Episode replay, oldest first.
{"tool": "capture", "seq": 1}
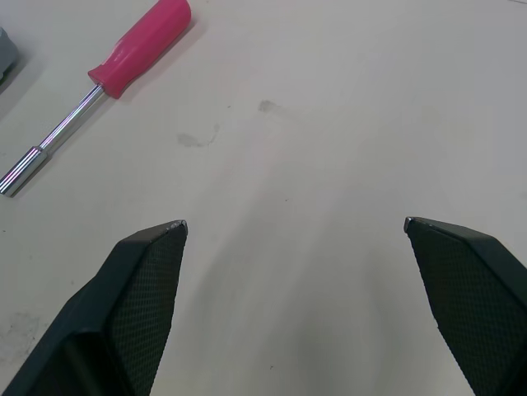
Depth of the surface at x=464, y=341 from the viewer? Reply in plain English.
Depth: 72 mm.
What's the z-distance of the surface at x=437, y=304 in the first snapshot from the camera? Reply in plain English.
Maybe 84 mm.
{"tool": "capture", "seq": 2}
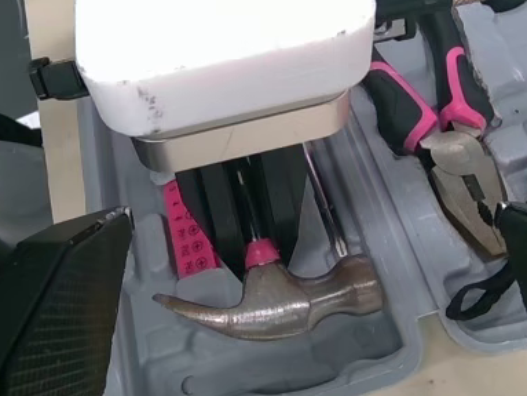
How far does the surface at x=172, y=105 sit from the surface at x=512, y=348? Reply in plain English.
About 157 mm apart.
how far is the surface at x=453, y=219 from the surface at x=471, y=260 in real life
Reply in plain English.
Best guess: 16 mm.
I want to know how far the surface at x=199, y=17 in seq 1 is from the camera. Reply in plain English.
249 mm, roughly.
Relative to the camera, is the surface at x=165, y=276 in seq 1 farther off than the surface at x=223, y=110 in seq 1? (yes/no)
No
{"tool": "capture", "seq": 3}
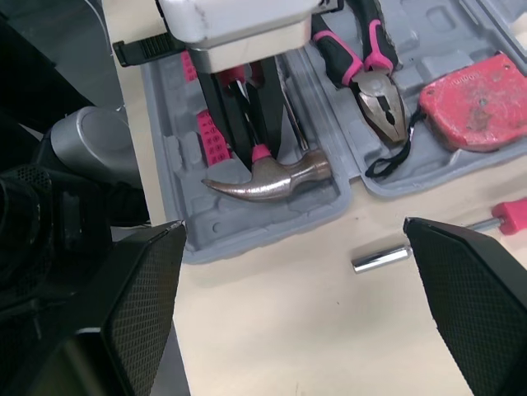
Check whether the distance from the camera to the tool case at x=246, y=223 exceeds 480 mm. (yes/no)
No
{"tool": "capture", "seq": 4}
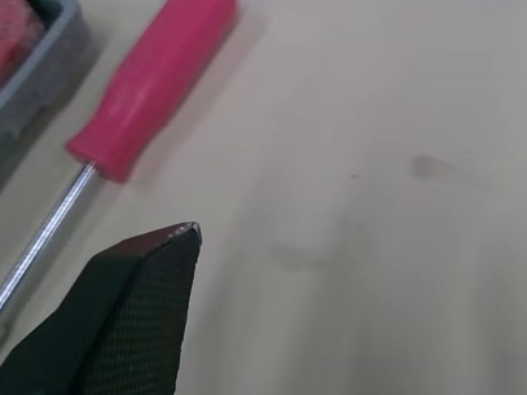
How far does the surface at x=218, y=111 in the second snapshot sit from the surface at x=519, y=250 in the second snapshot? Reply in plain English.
Just about 58 mm.
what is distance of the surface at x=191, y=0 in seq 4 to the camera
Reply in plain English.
Roughly 193 mm.
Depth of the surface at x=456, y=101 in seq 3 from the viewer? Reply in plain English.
Approximately 191 mm.
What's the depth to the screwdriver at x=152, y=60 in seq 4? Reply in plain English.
Around 185 mm.
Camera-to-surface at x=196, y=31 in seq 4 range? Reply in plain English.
Looks like 191 mm.
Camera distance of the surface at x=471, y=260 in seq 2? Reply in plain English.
202 mm or so.
